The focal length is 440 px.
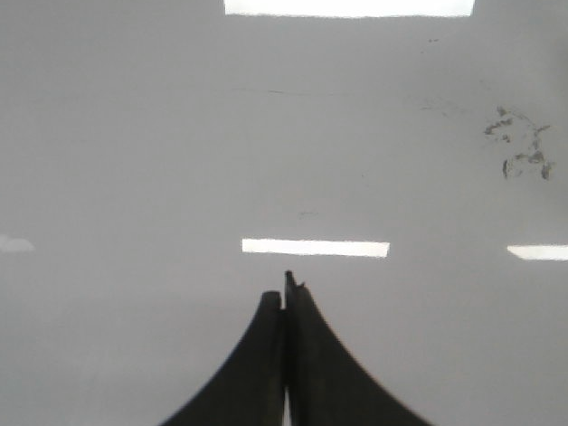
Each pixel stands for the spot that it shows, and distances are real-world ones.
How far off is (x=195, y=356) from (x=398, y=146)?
0.727 ft

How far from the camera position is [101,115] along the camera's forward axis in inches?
13.99

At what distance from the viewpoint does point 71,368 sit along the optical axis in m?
0.33

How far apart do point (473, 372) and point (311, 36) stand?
0.29 meters

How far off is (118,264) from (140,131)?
105mm

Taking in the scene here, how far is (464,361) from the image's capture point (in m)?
0.33

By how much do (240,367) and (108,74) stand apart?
34.2 centimetres

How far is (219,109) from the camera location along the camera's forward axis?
356 mm

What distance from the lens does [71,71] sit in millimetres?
360

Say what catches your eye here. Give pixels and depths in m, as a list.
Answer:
- board [129,131]: 0.353 m

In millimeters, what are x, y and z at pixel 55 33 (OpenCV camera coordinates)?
(-188, -148, 365)

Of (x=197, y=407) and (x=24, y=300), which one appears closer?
(x=197, y=407)

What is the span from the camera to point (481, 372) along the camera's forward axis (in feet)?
1.08

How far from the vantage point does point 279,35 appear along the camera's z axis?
1.195ft

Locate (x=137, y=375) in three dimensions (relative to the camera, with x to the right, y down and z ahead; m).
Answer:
(-0.106, 0.118, 0.327)

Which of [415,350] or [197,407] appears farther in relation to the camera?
[415,350]

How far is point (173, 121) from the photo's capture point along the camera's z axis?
35.4 centimetres
